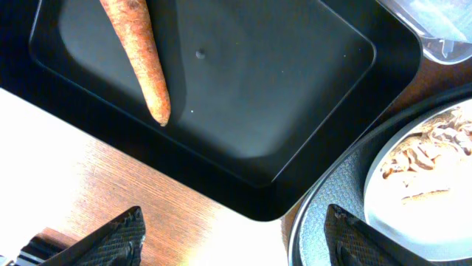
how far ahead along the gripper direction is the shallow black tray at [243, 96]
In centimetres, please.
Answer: 13.3
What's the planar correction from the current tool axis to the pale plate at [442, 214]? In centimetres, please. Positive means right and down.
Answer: (22.3, 11.9)
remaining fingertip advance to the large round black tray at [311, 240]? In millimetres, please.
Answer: 120
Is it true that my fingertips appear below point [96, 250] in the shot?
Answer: no
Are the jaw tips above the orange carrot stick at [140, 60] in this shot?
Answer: no
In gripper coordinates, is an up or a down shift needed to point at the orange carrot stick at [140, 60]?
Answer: up
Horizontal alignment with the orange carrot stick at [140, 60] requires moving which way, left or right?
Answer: left
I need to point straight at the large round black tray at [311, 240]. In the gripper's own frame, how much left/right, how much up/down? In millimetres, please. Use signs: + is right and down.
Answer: (86, 157)
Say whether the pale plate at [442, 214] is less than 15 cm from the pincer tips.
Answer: no
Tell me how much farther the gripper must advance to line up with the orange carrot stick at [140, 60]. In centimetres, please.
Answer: 11.1
